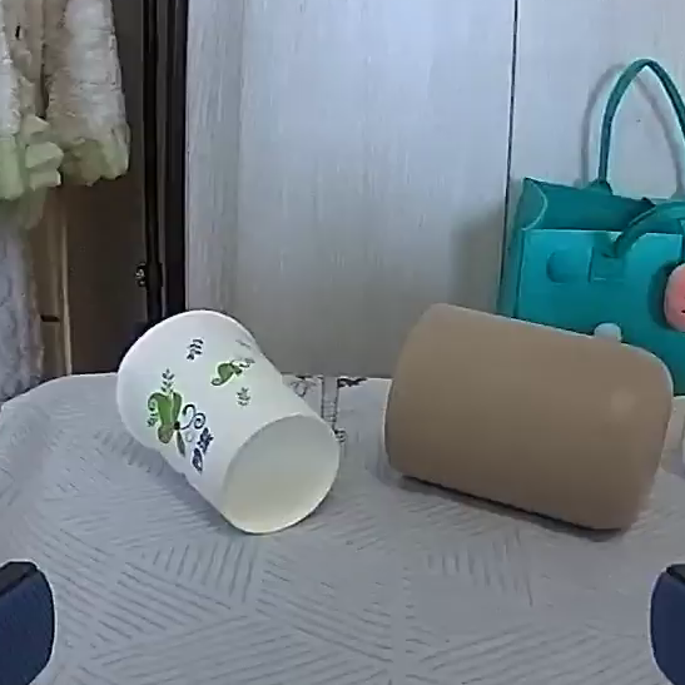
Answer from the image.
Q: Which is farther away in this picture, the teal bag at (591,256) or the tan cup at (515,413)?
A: the teal bag
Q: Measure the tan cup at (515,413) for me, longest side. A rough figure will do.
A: 11 centimetres
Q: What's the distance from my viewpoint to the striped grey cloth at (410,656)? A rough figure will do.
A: 28 centimetres
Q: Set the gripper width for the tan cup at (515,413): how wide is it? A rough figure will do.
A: 7 centimetres
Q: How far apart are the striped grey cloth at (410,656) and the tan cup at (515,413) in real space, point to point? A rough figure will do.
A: 11 centimetres
